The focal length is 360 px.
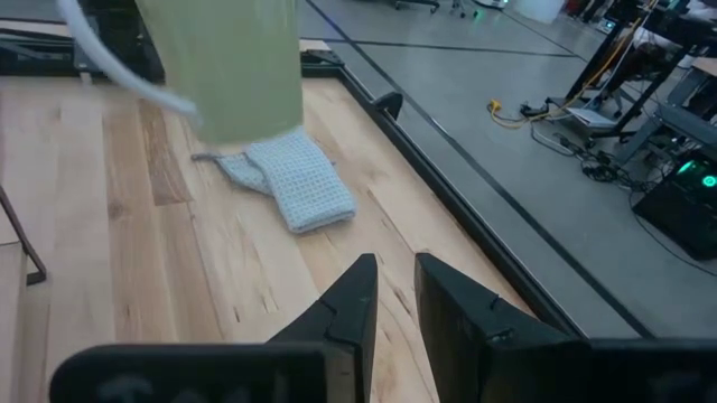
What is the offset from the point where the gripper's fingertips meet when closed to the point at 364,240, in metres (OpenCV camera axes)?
(-0.005, 0.025, 0.331)

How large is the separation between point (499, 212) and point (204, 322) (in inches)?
74.68

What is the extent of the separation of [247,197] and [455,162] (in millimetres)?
1955

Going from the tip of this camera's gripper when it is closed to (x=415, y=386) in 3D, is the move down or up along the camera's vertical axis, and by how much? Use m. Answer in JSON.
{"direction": "down", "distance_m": 0.147}

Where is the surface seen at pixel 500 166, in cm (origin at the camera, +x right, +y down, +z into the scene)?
(91.2, -24.4, 235.6)

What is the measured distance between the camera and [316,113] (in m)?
0.617

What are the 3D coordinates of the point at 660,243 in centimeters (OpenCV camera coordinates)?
(180.3, 23.8, 215.8)

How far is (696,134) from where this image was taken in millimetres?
2130

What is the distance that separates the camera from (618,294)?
1.739m

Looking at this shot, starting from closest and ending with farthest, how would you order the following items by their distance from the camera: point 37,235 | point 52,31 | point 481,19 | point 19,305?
point 19,305
point 37,235
point 52,31
point 481,19

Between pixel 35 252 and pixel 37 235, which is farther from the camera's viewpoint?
pixel 37 235

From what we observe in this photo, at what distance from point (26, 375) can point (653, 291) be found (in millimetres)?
2349

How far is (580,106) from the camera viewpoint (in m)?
3.066

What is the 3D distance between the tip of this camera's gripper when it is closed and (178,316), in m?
0.283

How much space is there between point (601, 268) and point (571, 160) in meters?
1.087

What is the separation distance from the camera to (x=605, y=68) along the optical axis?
2.778 m

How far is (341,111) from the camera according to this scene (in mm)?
643

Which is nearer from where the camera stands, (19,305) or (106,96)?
(19,305)

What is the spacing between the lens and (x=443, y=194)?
1.745ft

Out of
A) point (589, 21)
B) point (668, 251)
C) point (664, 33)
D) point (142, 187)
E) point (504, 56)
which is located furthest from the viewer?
point (589, 21)

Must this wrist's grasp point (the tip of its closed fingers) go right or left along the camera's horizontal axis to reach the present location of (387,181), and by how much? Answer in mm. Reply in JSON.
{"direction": "right", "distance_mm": 29}

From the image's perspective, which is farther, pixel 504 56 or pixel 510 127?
pixel 504 56

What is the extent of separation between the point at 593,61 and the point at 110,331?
3.498 meters

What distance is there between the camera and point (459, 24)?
4.478 meters

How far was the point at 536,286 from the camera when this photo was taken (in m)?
0.437

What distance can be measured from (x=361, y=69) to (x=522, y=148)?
4.461ft

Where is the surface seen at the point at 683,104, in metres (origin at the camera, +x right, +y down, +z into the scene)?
(2.143, -0.656, 2.381)
